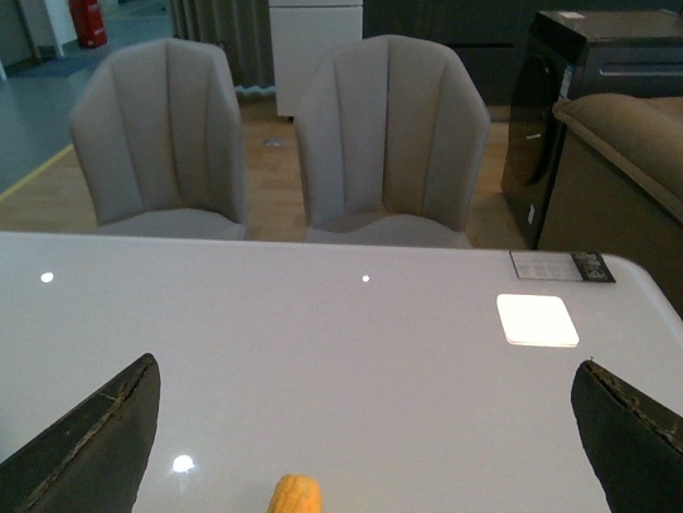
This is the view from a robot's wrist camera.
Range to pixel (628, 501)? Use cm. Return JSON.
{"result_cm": 8.5}
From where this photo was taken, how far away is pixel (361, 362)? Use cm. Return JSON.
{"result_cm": 59.3}
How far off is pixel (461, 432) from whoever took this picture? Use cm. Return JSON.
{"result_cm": 50.6}
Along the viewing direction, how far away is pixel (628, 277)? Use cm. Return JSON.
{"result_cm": 74.8}
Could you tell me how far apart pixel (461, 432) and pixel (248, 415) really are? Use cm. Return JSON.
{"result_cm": 21.9}
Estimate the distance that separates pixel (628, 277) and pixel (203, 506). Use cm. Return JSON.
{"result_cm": 65.6}
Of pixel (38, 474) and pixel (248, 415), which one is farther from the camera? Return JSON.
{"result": "pixel (248, 415)"}
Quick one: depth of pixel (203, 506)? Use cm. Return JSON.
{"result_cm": 42.6}
